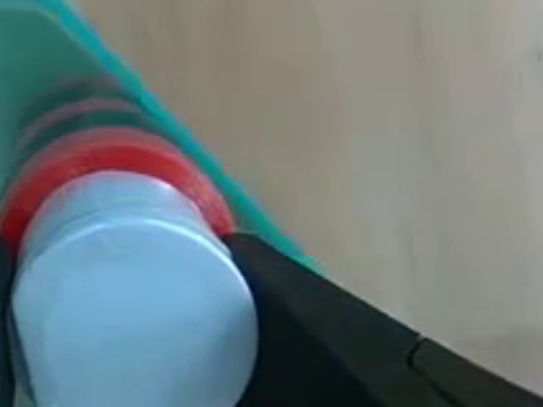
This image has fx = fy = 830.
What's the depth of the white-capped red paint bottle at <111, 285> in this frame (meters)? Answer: Somewhere near 0.086 m.
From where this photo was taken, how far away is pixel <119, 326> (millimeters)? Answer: The depth is 88 mm.
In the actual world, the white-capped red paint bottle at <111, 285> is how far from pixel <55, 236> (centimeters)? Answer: About 0.8 cm apart.
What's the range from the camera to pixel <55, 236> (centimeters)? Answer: That's 8.6 cm.
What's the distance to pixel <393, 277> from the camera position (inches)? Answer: 8.0 in from the camera.
